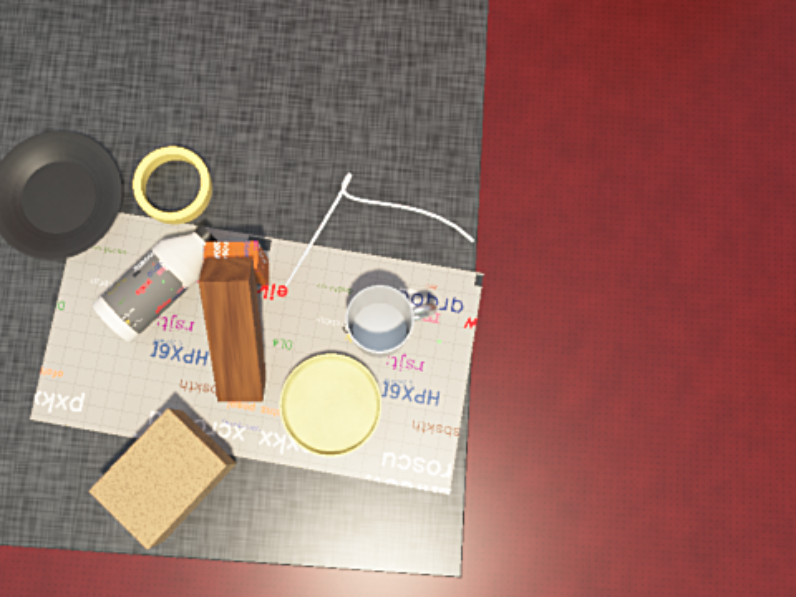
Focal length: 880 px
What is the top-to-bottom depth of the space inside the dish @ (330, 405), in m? 0.017 metres
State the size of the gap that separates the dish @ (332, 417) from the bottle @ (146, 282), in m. 0.161 metres
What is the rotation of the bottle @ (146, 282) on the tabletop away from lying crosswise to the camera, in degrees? 44 deg
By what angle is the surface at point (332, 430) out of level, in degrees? 0 deg
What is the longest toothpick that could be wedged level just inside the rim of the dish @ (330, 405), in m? 0.117 metres
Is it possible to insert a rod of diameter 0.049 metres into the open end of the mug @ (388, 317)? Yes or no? Yes
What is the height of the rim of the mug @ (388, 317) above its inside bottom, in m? 0.098 metres
